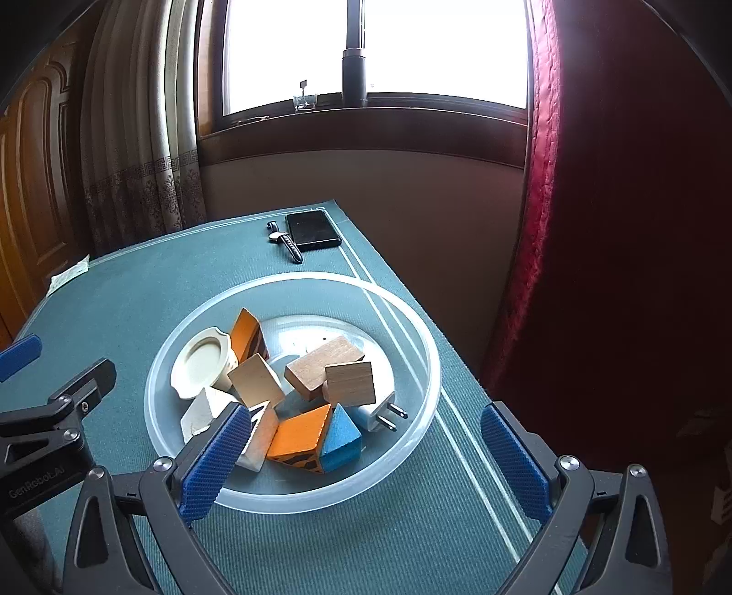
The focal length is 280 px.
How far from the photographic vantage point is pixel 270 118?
61.4 centimetres

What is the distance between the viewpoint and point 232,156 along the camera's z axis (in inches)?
27.94

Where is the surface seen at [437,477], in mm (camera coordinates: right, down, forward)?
(44, 98, 157)

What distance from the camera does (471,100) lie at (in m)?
0.539

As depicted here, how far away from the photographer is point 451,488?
15.0 centimetres

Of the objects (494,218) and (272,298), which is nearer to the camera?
(272,298)

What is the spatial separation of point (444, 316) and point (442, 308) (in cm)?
2.9

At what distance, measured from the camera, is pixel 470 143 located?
1.738ft

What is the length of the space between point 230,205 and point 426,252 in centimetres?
66.2

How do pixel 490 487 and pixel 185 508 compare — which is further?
pixel 490 487

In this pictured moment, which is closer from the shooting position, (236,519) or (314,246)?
(236,519)

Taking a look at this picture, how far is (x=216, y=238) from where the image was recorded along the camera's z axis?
45.9cm

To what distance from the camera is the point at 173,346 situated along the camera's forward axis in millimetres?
201

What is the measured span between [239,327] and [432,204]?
1.925 ft

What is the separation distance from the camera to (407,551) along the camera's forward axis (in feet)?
0.390

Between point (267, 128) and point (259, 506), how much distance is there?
86.4 cm

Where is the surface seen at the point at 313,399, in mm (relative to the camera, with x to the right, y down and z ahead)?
(-39, 56, 197)
